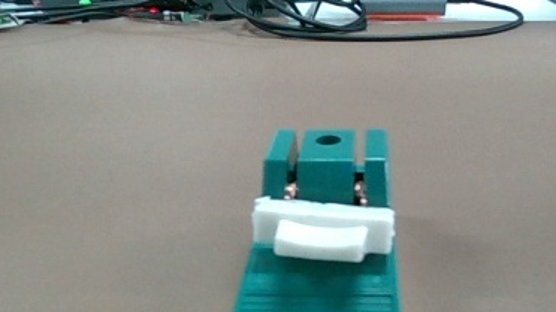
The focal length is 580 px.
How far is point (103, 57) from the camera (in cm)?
50.5
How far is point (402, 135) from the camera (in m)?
0.329
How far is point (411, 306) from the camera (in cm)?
19.3
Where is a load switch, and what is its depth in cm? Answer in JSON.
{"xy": [314, 299], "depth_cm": 15.0}
